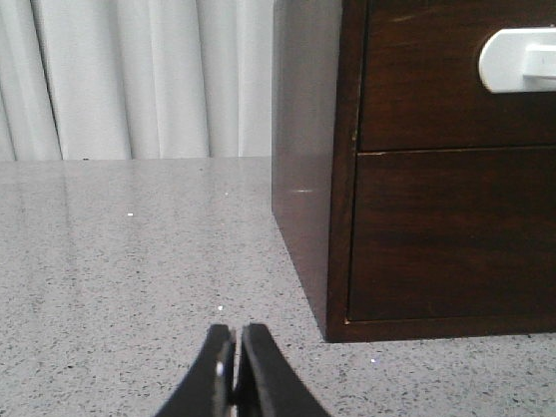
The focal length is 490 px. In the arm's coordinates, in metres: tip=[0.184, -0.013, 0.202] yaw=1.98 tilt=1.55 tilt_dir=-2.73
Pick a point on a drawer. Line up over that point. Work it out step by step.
Drawer: at (456, 75)
Spot straight below the gripper: below the picture
Offset right in the picture ≈ 0.114 m
Offset up in the picture ≈ 0.159 m
Picture right, in the arm's axes = (cos(yaw), sin(yaw)) = (cos(1.98), sin(1.98)) = (-0.398, 0.917)
Picture up, in the arm's axes = (-sin(yaw), cos(yaw)) = (-0.917, -0.398)
Move = offset right * picture right + offset up * picture up = 0.114 * (-0.398, 0.917) + 0.159 * (-0.917, -0.398) = (-0.191, 0.041) m
Target = tip + move = (0.184, -0.013) + (-0.191, 0.041) = (-0.007, 0.028) m
Distance to move = sqrt((-0.191)^2 + 0.041^2) = 0.195 m
Lined up to begin with (within 0.02 m)? 0.195 >= 0.02, so no
